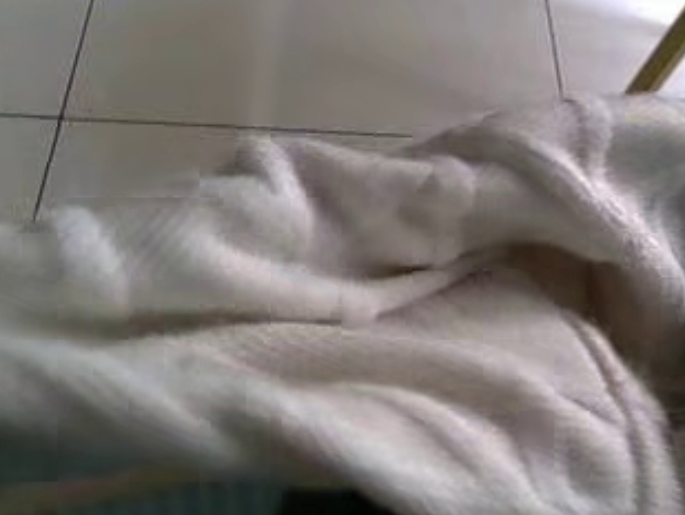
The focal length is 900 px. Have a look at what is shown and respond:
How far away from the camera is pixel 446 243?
7.3 cm

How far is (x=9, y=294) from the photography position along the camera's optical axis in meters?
0.07

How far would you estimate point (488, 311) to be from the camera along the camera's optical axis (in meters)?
0.07

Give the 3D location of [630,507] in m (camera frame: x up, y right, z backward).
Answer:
(-0.020, 0.023, -0.070)

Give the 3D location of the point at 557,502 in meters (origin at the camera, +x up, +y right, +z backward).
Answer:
(-0.017, 0.015, -0.061)

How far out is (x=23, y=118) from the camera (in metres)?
0.96

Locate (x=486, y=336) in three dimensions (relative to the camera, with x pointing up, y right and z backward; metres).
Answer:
(-0.006, 0.011, -0.070)

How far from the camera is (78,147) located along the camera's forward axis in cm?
94.8

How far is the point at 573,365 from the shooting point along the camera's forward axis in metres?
0.08

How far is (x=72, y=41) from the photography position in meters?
1.01

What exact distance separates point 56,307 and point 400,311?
0.086 ft

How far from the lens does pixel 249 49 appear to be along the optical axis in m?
1.02

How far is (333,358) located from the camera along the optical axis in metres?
0.07
